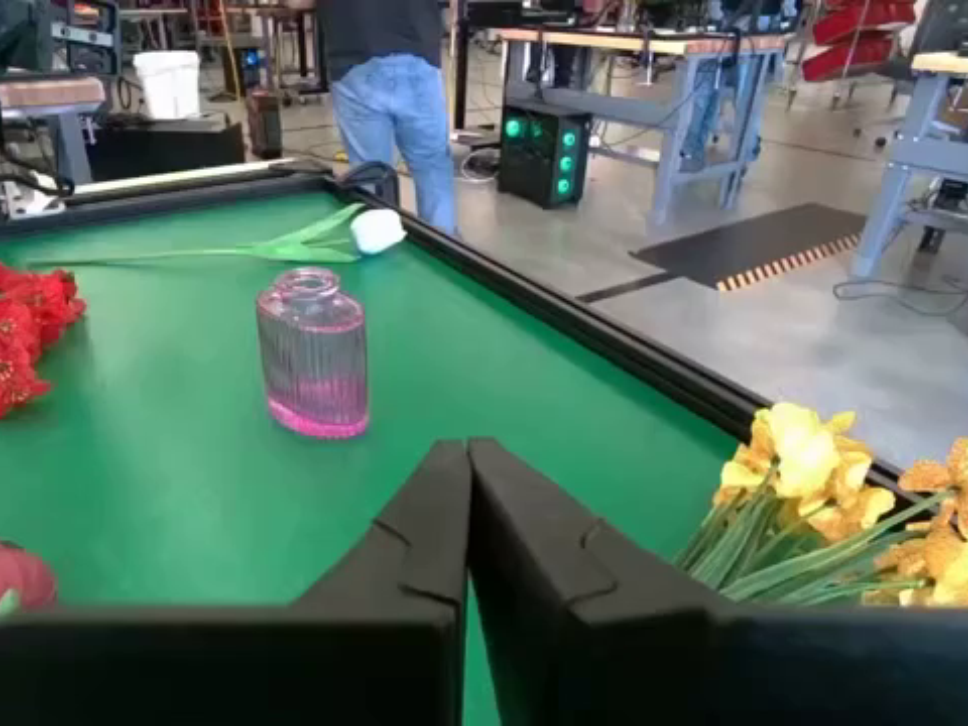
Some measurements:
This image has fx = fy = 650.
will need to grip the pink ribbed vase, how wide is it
56 millimetres
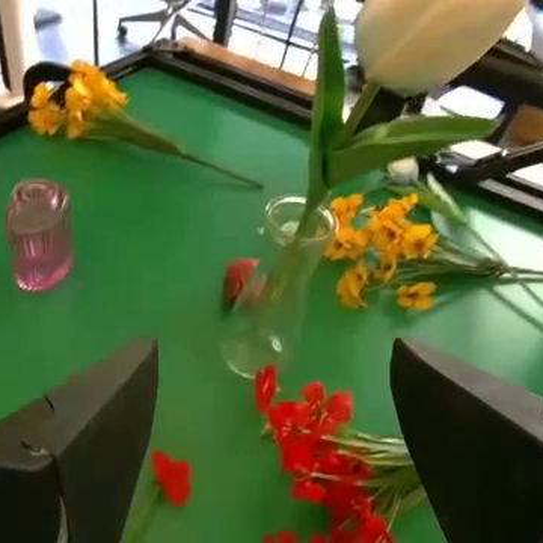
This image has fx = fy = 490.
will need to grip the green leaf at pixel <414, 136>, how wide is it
14 millimetres
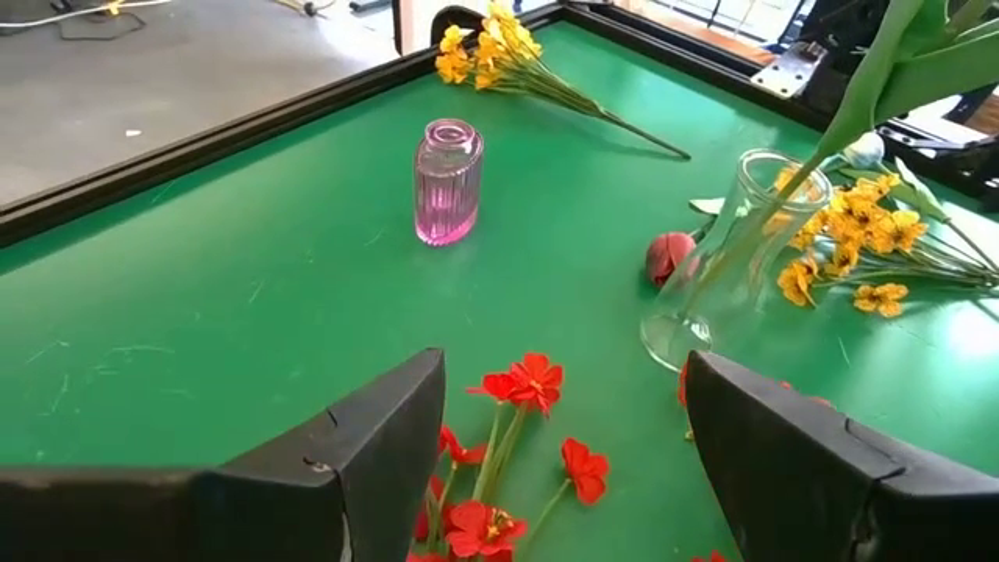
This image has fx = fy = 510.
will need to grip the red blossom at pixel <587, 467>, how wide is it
21 millimetres
